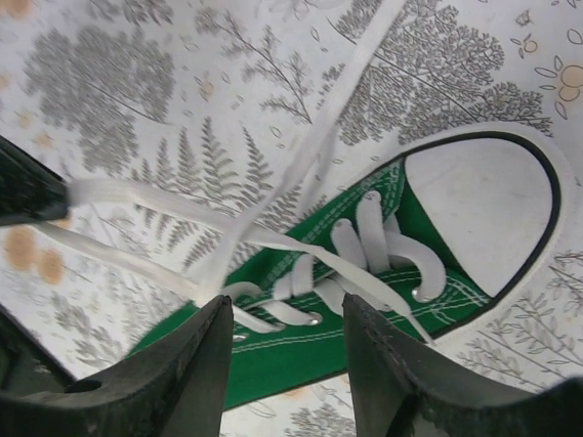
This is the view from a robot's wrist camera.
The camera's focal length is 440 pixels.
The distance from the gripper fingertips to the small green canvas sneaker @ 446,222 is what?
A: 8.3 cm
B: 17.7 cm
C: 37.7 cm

A

